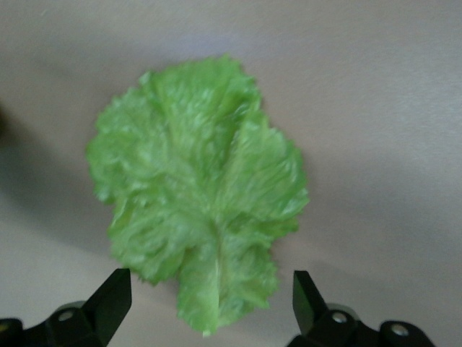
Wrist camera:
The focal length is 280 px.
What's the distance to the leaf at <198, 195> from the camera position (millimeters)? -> 152 millimeters
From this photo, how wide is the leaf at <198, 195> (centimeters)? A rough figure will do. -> 11 centimeters
